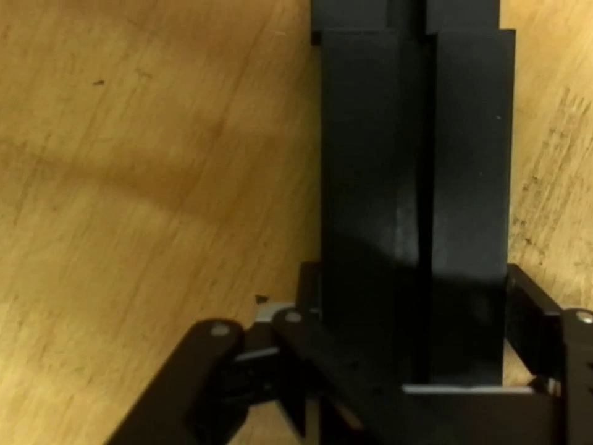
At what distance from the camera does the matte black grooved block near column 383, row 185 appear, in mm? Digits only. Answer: 145
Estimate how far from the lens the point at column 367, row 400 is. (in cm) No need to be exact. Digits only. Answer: 8
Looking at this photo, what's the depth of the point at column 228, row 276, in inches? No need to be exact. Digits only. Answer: 7
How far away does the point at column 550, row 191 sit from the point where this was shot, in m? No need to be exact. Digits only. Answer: 0.17
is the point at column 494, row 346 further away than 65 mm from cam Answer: yes
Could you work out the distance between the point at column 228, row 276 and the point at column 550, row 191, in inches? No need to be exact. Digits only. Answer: 5
